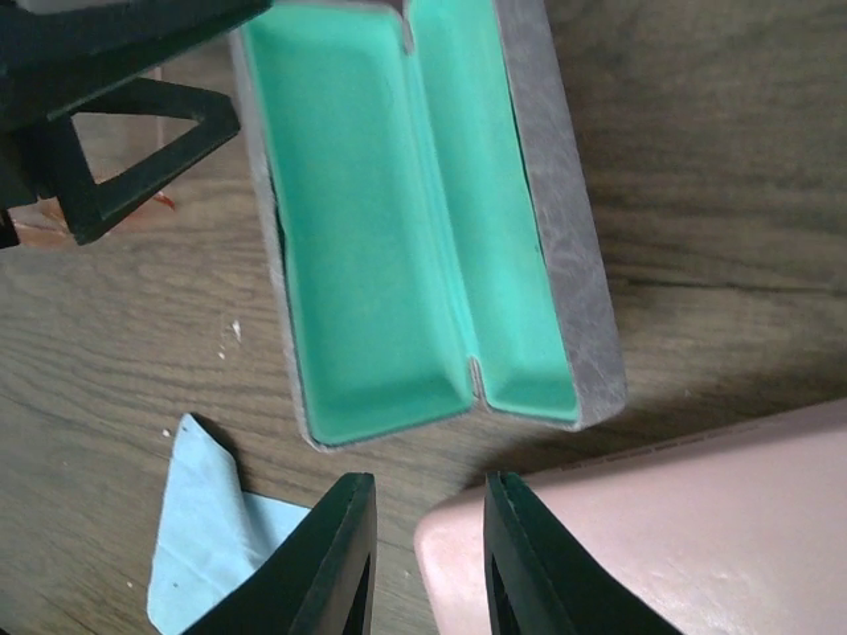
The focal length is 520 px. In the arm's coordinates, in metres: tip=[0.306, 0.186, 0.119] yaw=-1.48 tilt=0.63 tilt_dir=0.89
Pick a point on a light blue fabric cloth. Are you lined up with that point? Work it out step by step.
Light blue fabric cloth: at (219, 532)
Spot straight below the gripper: (563, 406)
Gap right in the image ≈ -0.183 m
Gap up in the image ≈ -0.085 m
Image right, in the arm's axes = (cos(yaw), sin(yaw)) = (cos(-1.48), sin(-1.48)) = (0.091, -0.996)
Image up, in the arm's axes = (-sin(yaw), cos(yaw)) = (0.996, 0.091)
Move = gap right × image right + gap up × image up = -0.183 × (0.091, -0.996) + (-0.085) × (0.996, 0.091) = (-0.101, 0.175) m
Target = tip + move = (0.306, 0.186) + (-0.101, 0.175) = (0.205, 0.361) m
Distance to move = √((-0.101)² + 0.175²) = 0.202 m
Lined up (within 0.02 m)? 0.202 ≥ 0.02, so no
